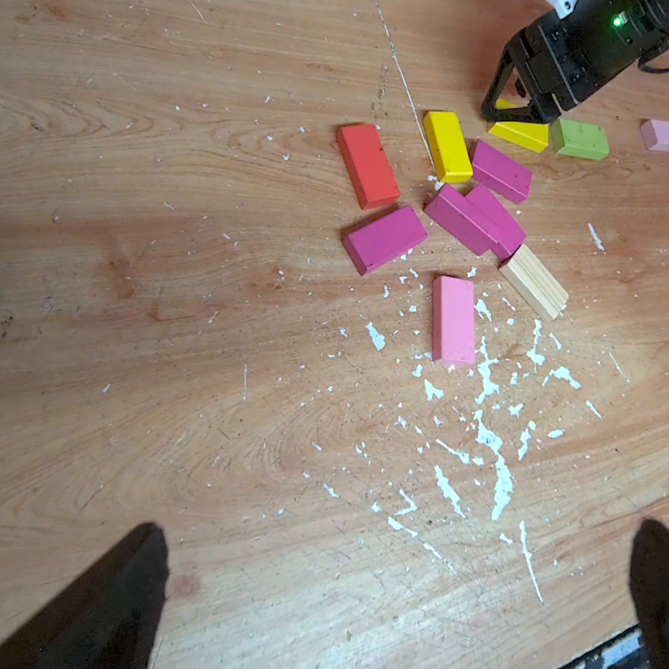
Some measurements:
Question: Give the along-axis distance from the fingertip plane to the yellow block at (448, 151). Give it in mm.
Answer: Roughly 332 millimeters.

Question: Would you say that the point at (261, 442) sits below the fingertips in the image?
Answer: No.

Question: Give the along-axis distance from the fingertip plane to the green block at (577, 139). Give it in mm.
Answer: Roughly 405 millimeters.

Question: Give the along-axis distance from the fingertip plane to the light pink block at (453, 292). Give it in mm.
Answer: Roughly 248 millimeters.

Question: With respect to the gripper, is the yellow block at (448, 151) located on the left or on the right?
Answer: right

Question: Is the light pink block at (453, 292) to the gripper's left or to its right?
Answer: The answer is right.

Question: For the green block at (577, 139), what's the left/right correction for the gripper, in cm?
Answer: Around 17.7 centimeters right.

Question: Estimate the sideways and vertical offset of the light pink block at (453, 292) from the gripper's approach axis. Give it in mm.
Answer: It's 42 millimeters right and 76 millimeters down in the gripper's frame.

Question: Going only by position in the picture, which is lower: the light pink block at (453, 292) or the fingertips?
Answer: In the picture, the fingertips appear lower than the light pink block at (453, 292).

